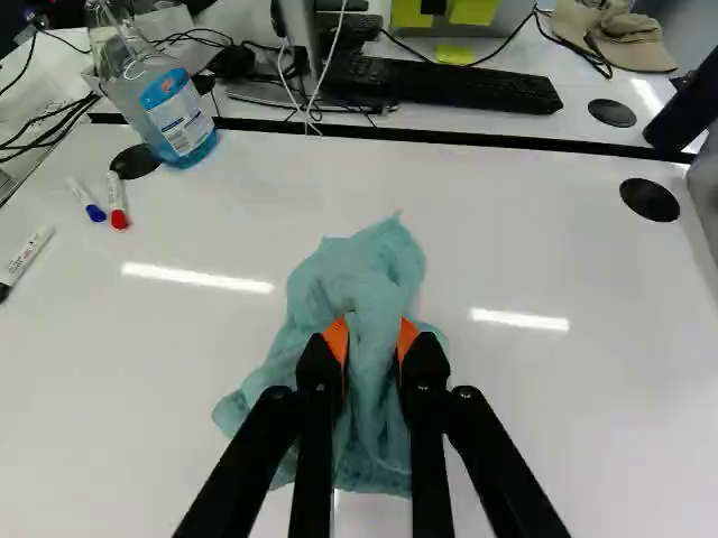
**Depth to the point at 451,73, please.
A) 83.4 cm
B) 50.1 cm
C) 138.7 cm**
B)

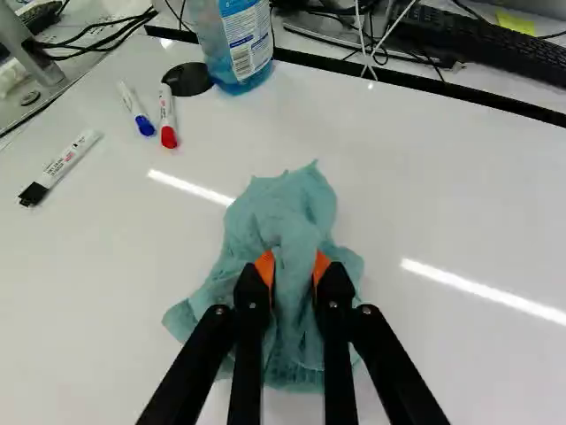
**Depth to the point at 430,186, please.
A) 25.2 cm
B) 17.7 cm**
A)

